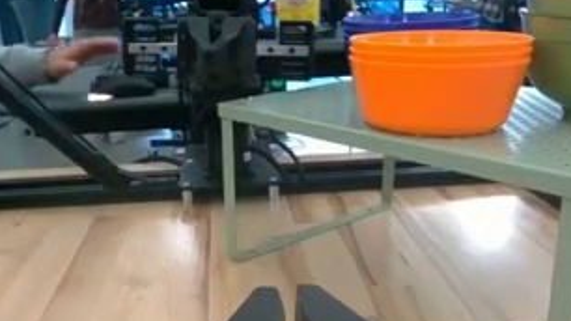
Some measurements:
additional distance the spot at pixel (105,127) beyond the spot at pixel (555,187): 71.7 cm.
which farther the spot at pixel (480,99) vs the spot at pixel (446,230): The spot at pixel (446,230).
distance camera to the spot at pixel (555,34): 41.2 cm.
